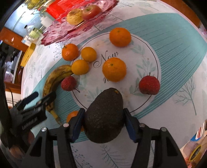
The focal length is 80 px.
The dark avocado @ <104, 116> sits 0.088 m from the camera.
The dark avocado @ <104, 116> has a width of 0.052 m.
